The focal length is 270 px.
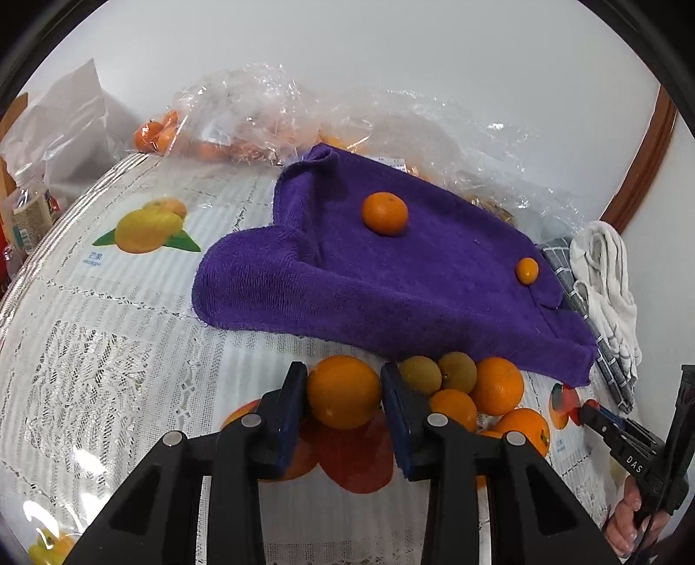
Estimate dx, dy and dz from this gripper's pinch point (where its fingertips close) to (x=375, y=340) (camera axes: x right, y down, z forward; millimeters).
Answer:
(18, -14, 14)

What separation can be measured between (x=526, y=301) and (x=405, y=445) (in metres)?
0.27

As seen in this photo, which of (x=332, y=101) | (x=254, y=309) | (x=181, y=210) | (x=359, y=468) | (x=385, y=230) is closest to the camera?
(x=359, y=468)

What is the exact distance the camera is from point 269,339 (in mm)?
135

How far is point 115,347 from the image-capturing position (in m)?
0.10

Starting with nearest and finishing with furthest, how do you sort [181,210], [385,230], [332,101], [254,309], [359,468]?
[359,468]
[254,309]
[181,210]
[385,230]
[332,101]

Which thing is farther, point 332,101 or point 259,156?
point 332,101

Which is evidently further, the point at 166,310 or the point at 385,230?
the point at 385,230

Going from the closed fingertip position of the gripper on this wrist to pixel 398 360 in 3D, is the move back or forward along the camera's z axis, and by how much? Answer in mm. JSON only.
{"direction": "forward", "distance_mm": 22}

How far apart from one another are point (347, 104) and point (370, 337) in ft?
1.01

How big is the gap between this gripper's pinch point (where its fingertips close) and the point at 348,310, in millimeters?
31

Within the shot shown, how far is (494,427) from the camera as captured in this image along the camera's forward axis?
12.8 centimetres

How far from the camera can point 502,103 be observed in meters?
0.29

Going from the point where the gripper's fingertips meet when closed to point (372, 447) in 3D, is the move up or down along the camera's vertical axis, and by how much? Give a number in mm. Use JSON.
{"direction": "down", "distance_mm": 36}

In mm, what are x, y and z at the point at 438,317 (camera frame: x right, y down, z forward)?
(52, 9, 138)

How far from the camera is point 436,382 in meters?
0.13

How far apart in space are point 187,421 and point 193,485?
0.142 feet

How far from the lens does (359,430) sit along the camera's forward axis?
11.9 cm

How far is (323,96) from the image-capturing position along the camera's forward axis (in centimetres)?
27.9

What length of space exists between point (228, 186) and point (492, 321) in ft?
0.79

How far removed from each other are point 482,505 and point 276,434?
130 mm

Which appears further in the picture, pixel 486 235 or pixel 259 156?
pixel 486 235

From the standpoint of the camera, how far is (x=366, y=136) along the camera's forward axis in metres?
0.27

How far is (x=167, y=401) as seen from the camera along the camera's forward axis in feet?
0.31

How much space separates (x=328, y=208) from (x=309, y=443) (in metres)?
0.19

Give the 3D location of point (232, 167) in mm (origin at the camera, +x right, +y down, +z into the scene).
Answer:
(-114, -138, 233)

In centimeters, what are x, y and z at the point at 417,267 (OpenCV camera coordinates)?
(6.1, -2.8, 21.2)
